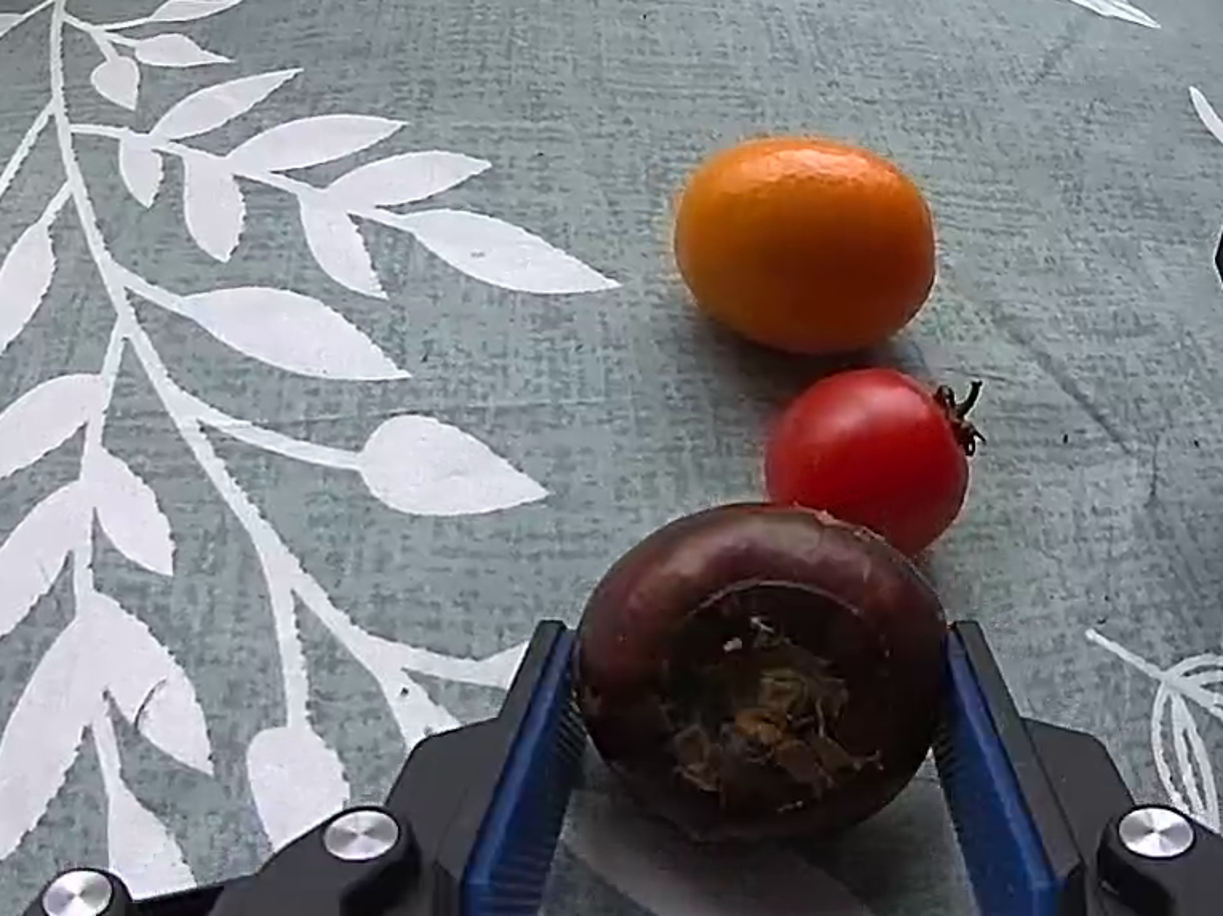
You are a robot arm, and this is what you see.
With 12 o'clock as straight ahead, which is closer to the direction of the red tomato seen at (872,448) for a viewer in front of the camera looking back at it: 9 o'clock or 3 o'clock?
9 o'clock
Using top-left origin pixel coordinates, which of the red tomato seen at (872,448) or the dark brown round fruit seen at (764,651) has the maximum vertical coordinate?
The dark brown round fruit
